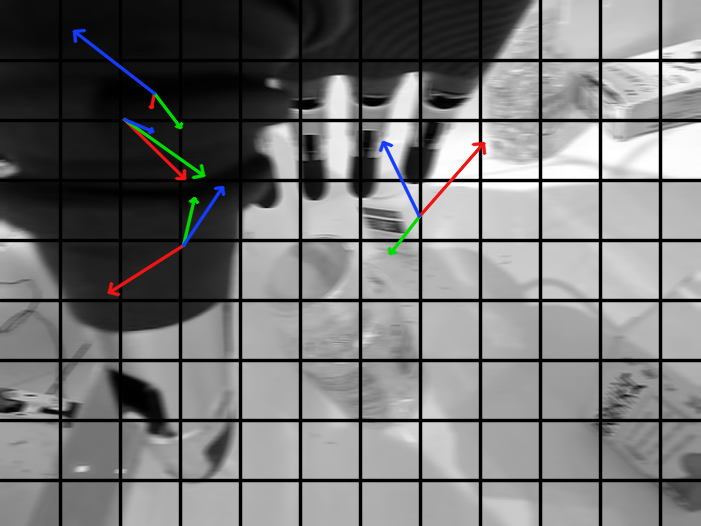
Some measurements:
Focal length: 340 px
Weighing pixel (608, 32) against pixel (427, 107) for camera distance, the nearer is pixel (427, 107).
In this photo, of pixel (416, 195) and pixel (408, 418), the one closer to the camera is pixel (408, 418).
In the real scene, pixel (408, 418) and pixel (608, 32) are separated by 13.0 inches, point to point.
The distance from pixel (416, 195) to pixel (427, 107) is 4.0 inches.
